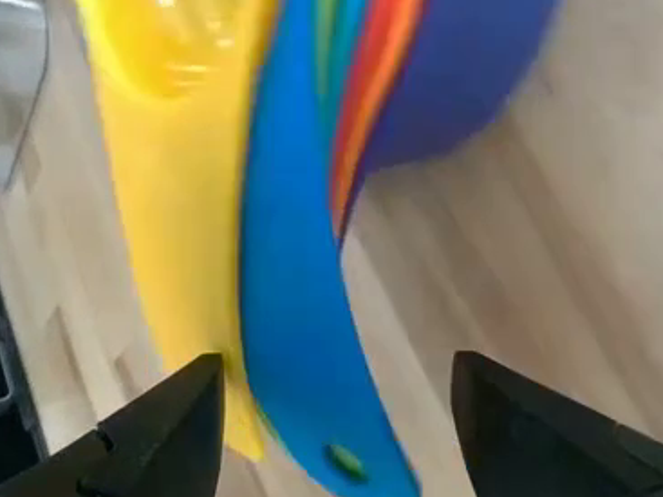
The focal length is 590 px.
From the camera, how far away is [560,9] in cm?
12.6

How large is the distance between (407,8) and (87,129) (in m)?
0.240

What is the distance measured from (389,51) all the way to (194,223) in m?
0.043

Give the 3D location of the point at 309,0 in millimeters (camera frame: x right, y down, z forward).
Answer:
(-3, -33, 81)

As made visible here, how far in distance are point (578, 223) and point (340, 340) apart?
6.3 cm

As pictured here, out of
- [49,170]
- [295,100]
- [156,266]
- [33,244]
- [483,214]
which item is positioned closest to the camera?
[295,100]

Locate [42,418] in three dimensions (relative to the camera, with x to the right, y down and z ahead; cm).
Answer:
(-19.6, 11.5, 37.6)

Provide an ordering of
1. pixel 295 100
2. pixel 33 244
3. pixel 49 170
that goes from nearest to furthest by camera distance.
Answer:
pixel 295 100 < pixel 49 170 < pixel 33 244

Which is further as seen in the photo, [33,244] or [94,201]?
[33,244]

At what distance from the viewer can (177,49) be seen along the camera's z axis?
0.098 metres

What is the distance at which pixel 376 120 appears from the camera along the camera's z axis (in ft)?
0.300

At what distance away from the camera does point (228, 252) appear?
9.6cm

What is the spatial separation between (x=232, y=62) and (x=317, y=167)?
0.067 feet

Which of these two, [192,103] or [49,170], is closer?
[192,103]

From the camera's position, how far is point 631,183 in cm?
11.9

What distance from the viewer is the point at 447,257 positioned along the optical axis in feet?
0.491

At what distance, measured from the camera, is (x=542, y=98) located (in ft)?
0.426

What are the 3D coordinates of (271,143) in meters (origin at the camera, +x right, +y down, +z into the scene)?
(-0.009, -0.015, 0.088)

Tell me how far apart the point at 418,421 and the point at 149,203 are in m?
0.095

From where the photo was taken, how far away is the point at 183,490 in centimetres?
7.5

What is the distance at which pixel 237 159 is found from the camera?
0.295 ft

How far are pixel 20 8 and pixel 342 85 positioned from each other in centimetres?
32.5

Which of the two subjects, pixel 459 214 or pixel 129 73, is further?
pixel 459 214
